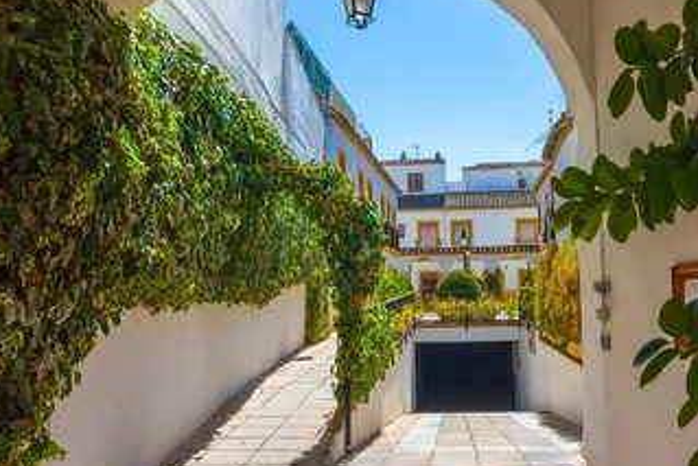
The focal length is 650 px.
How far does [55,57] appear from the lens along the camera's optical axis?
2.23m

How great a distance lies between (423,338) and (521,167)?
23.4 metres

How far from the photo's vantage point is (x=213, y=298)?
5871 millimetres

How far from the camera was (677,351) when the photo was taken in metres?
1.40

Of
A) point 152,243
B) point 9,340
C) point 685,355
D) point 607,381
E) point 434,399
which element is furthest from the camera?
point 434,399

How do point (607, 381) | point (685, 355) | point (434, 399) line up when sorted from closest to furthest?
point (685, 355)
point (607, 381)
point (434, 399)

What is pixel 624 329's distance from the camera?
117 inches

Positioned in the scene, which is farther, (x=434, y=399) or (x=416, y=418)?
(x=434, y=399)

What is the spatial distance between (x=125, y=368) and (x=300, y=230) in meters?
5.36

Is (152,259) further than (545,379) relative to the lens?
No

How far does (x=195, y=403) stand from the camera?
18.9 ft

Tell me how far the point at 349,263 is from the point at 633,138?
3.28 metres

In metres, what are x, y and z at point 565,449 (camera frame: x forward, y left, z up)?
(4.93, -1.71, -1.71)

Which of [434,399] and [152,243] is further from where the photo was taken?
[434,399]

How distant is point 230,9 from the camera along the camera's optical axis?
7.57 meters

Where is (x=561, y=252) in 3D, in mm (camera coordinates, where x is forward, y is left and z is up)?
(8400, -2848, -266)

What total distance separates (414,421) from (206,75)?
5.04m

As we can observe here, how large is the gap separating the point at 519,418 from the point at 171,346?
4.82 m

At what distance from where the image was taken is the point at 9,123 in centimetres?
210

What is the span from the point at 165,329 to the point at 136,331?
67cm

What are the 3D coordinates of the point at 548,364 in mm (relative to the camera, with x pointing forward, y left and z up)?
(9533, -3028, -1992)

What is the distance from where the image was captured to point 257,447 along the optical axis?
518 centimetres

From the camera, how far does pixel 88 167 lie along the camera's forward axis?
2.27 metres
